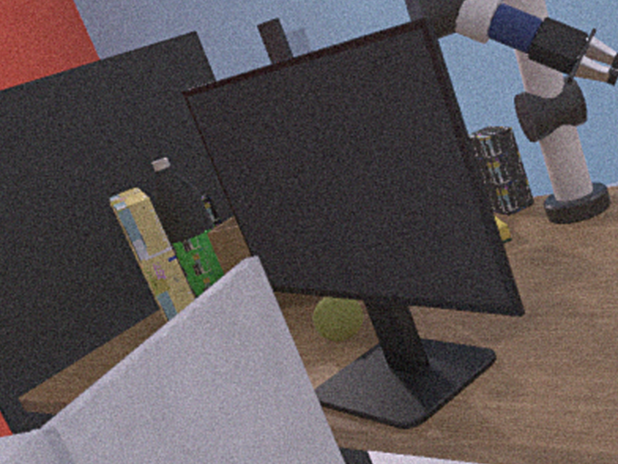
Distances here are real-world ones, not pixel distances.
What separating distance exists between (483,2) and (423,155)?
13.15 inches

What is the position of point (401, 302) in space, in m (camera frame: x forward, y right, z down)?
(0.932, 0.110, 0.084)

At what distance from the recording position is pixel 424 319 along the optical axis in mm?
1171

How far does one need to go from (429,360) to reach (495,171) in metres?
0.562

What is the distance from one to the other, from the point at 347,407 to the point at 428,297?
0.193m

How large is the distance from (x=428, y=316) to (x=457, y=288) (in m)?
0.349

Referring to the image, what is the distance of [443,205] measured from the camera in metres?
0.796

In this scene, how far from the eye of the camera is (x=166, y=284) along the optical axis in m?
1.363

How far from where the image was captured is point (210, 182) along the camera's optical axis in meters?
1.984

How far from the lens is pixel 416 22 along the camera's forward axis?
71.6 centimetres

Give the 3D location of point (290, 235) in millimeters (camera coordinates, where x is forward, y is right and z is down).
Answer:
(1064, -22, 5)

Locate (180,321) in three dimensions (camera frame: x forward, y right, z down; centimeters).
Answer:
(60.3, -9.3, 6.6)

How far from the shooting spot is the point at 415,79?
0.749 m

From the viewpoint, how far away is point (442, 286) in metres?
0.856

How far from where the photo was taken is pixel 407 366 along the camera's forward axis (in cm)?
100.2

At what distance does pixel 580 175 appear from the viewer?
51.49 inches

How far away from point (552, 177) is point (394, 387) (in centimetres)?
55.1
